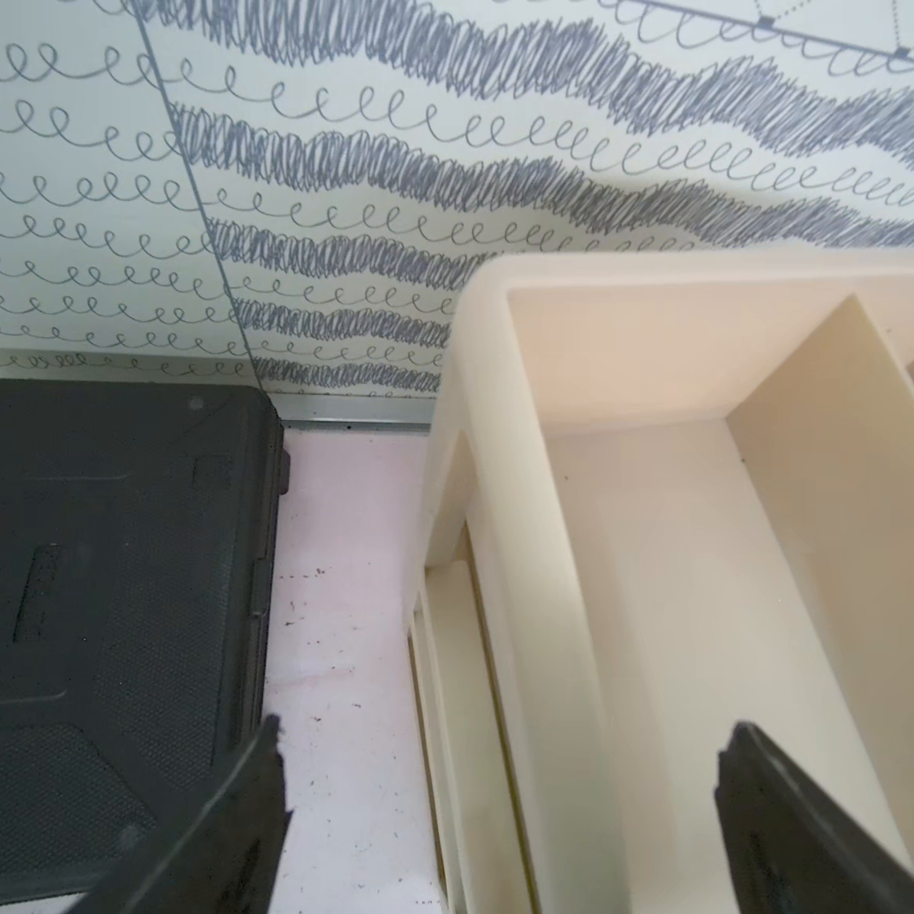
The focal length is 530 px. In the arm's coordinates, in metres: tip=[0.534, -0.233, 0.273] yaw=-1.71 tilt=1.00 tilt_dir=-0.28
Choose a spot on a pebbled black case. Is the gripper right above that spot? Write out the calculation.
Pebbled black case: pixel (67, 704)
Where the gripper would land: (414, 773)
Error right in the image ≈ -0.159 m
Error up in the image ≈ 0.025 m
Image right, in the arm's axes = (cos(yaw), sin(yaw)) = (cos(-1.71), sin(-1.71)) = (-0.139, -0.990)
Image up, in the arm's axes = (-sin(yaw), cos(yaw)) = (0.990, -0.139)
Move = error right × image right + error up × image up = -0.159 × (-0.139, -0.990) + 0.025 × (0.990, -0.139) = (0.047, 0.154) m
Target = tip + move = (0.534, -0.233) + (0.047, 0.154) = (0.581, -0.079) m
Length of the move = √(0.047² + 0.154²) = 0.161 m
Lined up (within 0.02 m)? 0.161 ≥ 0.02, so no
